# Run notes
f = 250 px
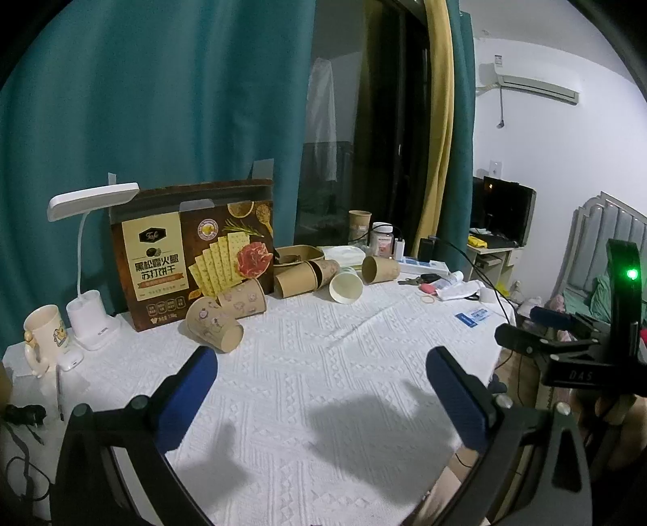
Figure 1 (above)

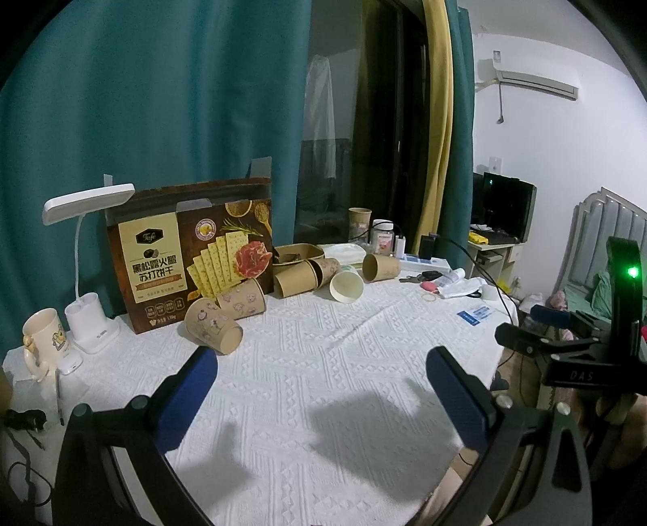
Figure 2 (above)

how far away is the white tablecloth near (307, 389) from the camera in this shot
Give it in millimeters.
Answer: roughly 328 mm
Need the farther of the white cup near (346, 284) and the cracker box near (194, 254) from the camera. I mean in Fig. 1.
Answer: the white cup
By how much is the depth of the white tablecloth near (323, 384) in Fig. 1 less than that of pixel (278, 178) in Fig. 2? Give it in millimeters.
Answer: 236 mm
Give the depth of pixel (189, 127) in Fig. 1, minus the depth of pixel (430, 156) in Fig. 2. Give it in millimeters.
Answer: -571 mm
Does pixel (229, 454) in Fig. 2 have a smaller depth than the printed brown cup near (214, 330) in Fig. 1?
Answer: yep
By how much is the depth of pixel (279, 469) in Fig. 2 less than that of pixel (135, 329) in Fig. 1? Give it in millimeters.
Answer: 184 mm
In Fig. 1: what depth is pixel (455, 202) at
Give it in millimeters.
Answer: roughly 1061 mm
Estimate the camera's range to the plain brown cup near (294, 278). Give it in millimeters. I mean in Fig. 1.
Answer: roughly 552 mm
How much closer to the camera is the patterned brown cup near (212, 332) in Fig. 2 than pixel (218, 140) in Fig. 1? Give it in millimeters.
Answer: 139 mm
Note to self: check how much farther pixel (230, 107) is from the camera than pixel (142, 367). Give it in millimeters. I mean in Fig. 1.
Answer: roughly 150 mm
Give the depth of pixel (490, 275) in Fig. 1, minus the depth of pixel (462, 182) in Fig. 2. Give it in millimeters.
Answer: 414 mm
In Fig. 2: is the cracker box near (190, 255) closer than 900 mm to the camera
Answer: yep
